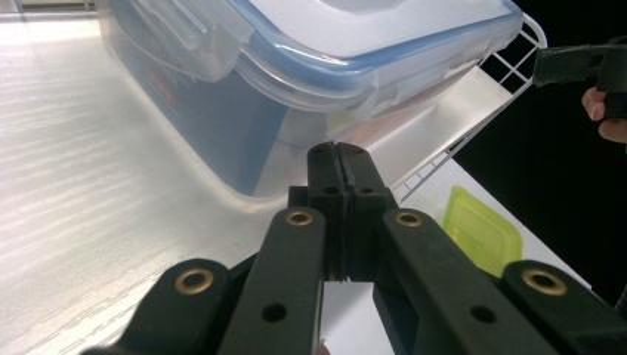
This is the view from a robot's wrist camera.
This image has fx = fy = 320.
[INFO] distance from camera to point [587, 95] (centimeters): 24.5
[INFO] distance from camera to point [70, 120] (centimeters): 12.0
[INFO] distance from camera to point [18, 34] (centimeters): 13.0
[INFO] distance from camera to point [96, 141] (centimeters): 12.0
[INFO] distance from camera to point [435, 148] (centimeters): 19.4
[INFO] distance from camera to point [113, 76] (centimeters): 13.7
